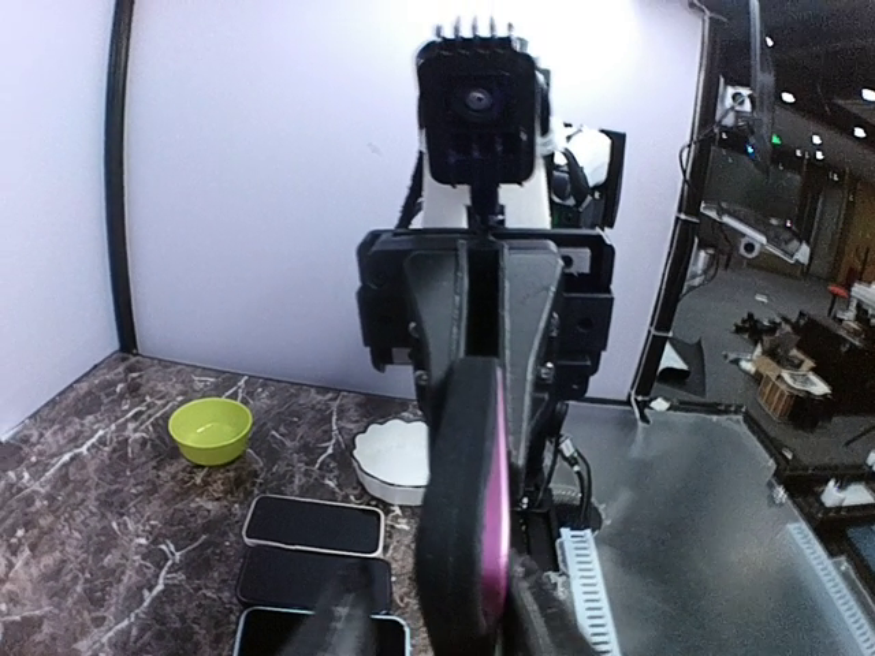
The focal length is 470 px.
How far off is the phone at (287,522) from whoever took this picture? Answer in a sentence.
The range from the camera to the phone at (287,522) is 47 centimetres.
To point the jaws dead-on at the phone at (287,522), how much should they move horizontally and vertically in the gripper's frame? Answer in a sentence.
Aligning the claw with the phone at (287,522) in the gripper's frame takes 16 centimetres left and 30 centimetres down.
